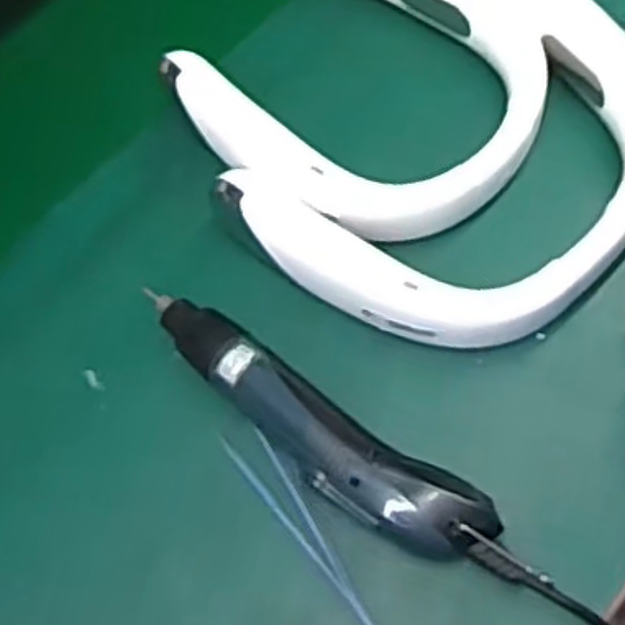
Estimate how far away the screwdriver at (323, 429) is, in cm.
49.9
